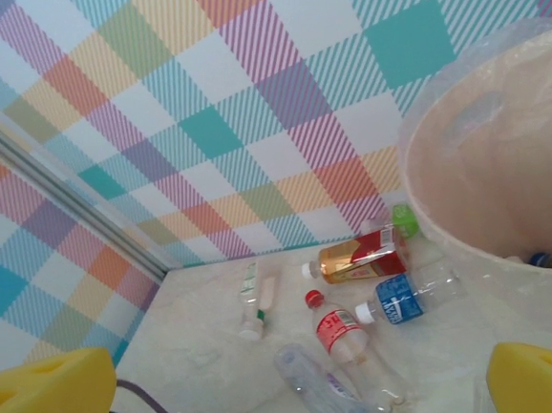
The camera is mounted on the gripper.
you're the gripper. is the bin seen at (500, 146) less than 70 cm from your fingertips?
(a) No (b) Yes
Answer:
b
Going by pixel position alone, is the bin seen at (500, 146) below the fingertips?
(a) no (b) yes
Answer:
a
